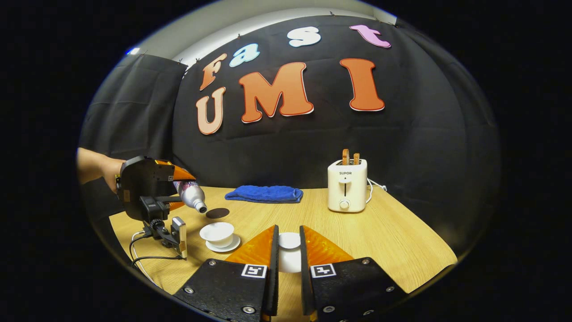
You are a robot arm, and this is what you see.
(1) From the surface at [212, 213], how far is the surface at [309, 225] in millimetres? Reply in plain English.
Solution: Taking depth into account, the surface at [212, 213] and the surface at [309, 225] are 372mm apart.
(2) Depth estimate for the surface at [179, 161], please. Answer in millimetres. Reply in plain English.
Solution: The scene depth at the surface at [179, 161] is 917mm.
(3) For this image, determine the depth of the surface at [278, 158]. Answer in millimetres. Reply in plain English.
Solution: From the look of it, the surface at [278, 158] is 668mm from the camera.
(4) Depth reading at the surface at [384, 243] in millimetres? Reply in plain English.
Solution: The depth of the surface at [384, 243] is 207mm.
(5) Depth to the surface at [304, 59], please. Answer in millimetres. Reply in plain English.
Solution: The surface at [304, 59] is at a depth of 499mm.
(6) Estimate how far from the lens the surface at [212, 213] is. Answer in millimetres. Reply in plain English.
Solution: The depth of the surface at [212, 213] is 471mm.
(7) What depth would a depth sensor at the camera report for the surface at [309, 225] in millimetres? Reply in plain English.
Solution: The depth of the surface at [309, 225] is 358mm.
